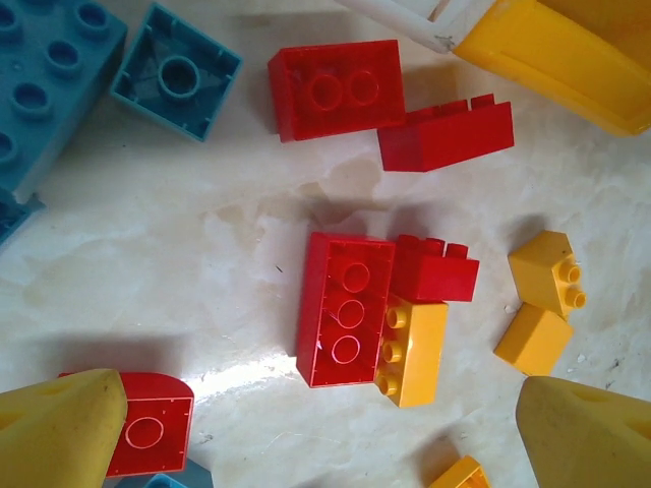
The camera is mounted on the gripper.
Q1. To get the small blue brick at column 177, row 75 centred in the shot as soon as possible, should the camera turn left or right?
A1. left

Q2. Is this statement true or false: the red lego at column 336, row 88 is not to the right of the small blue brick at column 177, row 75?
A2. false

